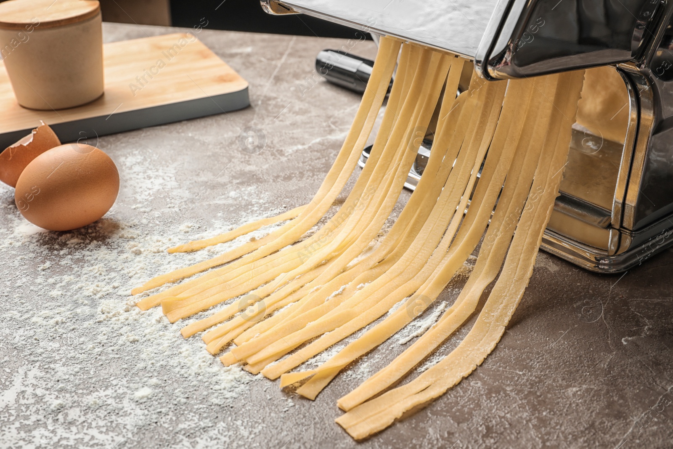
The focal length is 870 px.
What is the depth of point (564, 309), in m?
0.414
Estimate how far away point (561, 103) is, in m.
0.412
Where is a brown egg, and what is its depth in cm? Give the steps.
Pixel: (67, 188)
Edges: (17, 205), (116, 170)
Size in pixels = sqrt((116 - 17)^2 + (205 - 170)^2) = 105 px
Real size: about 5.6 cm
Distance from the camera = focal length * real size / size in pixels = 870 * 5.6 / 105 = 46.4 cm
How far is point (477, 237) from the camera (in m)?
0.431
